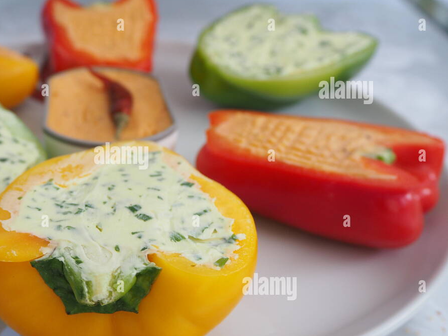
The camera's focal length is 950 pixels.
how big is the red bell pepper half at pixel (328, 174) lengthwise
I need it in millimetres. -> approximately 92mm
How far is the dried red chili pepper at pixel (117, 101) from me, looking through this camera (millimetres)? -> approximately 422mm
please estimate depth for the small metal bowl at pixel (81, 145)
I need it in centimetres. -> approximately 38.8cm
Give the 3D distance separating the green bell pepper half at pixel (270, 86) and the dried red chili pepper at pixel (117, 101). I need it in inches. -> approximately 2.9in
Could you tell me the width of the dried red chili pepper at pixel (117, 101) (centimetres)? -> approximately 1.0cm
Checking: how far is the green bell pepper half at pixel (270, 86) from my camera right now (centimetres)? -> approximately 44.0cm
